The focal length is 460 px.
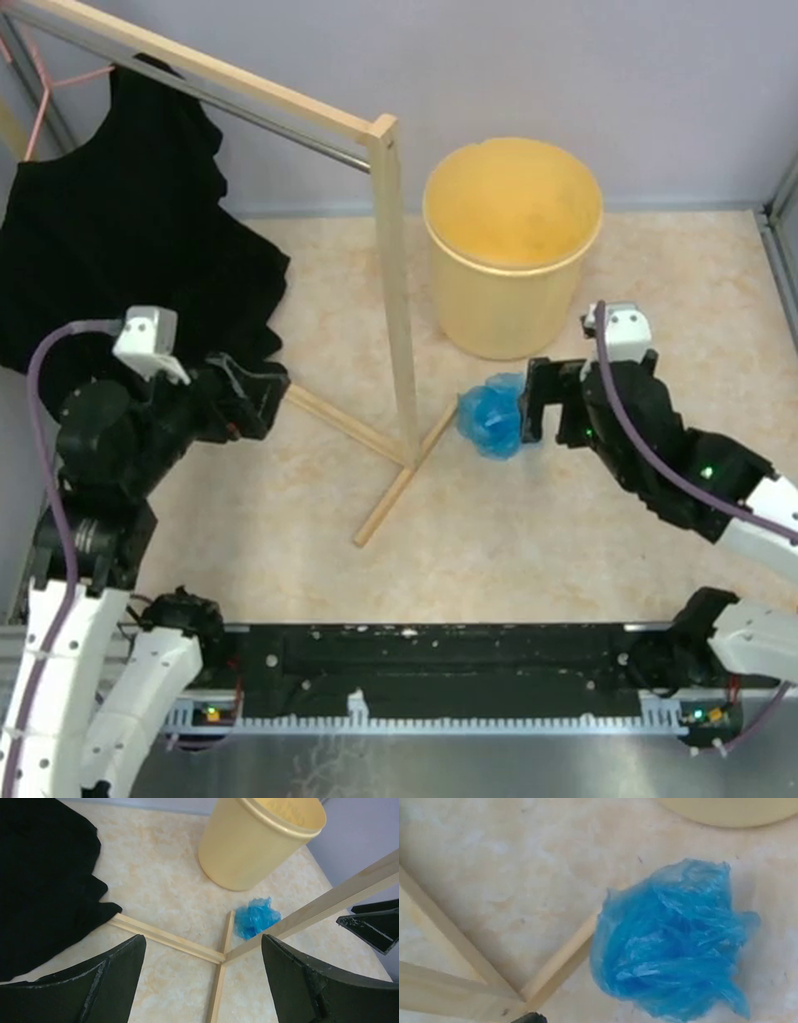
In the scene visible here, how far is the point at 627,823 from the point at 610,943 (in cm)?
14.8

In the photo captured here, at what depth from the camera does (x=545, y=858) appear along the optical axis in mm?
435

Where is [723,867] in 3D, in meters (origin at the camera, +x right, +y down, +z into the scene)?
(0.091, -0.031, 0.324)

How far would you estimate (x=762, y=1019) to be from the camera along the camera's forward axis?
0.321 meters

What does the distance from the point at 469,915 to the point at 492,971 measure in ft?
0.216

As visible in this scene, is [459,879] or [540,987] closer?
[540,987]

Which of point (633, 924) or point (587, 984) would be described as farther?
point (587, 984)

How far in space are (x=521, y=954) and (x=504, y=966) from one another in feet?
0.060

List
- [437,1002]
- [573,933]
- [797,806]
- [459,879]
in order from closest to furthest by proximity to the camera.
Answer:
[437,1002] < [797,806] < [573,933] < [459,879]

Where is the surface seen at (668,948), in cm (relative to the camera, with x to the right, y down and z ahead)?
(4.6, 2.5, 29.6)

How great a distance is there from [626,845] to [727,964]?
0.523ft

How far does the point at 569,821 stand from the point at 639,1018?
0.635ft

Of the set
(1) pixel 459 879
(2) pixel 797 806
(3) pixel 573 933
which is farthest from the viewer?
(1) pixel 459 879

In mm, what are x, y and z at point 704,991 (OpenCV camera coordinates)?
(71, 54, 296)

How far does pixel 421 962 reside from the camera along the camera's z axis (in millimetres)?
445

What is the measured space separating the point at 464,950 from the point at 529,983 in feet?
0.237

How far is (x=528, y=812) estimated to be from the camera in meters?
0.459

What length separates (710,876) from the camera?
0.314 meters

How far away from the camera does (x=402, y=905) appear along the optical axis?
1.454ft

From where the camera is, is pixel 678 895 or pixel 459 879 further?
pixel 459 879

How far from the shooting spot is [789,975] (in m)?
0.325

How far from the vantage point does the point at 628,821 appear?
1.372ft

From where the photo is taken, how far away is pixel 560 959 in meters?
0.376
